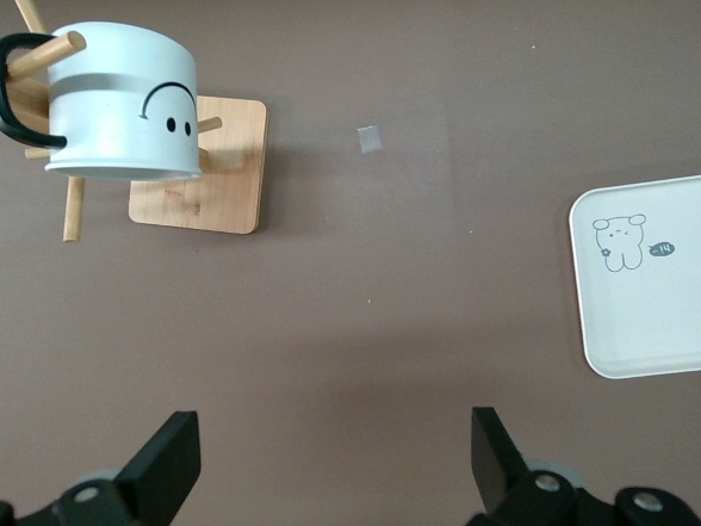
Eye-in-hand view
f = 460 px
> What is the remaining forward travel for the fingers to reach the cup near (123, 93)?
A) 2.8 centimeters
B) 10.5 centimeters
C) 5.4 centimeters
B)
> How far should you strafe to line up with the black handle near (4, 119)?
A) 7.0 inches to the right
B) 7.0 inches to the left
B)
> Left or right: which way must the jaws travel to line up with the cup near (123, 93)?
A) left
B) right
A)
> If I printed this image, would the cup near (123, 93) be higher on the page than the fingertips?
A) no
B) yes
B)
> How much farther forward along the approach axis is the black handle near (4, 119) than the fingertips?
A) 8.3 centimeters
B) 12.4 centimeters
A)
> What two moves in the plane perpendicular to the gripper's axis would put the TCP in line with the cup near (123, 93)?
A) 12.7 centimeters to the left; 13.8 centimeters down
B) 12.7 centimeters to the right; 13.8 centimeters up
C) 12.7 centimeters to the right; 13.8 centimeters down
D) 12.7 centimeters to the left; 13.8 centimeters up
D)
